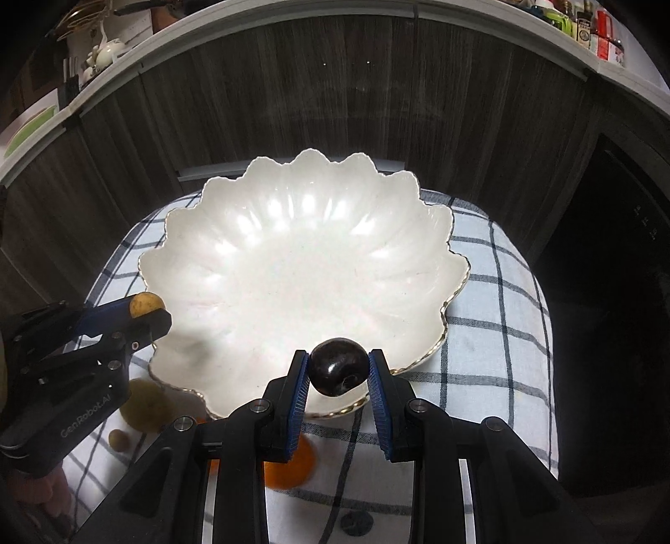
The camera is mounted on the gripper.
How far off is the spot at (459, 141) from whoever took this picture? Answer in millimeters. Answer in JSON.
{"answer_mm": 402}
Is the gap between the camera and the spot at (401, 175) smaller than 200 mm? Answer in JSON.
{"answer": false}
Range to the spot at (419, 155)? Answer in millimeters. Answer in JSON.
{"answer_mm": 451}
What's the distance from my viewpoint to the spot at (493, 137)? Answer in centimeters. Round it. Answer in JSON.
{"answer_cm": 37}
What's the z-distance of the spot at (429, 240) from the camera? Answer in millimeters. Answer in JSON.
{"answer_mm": 214}
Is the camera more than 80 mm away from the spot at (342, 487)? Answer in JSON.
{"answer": true}
